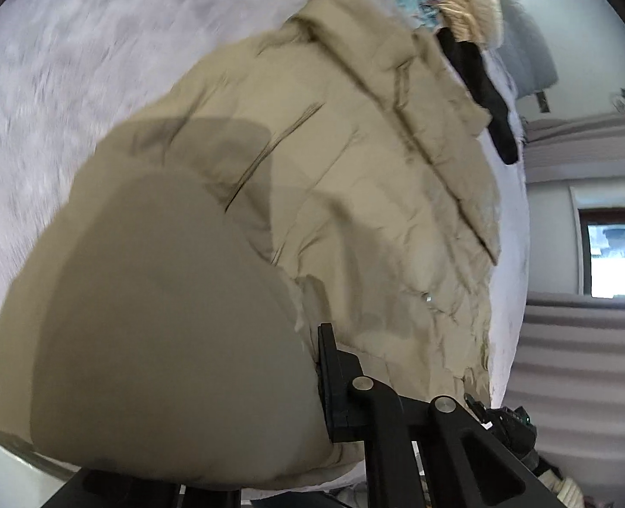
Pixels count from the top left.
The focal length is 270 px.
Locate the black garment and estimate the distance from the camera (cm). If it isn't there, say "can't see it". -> [482, 93], 56 cm
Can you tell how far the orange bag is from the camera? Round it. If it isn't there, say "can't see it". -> can't see it
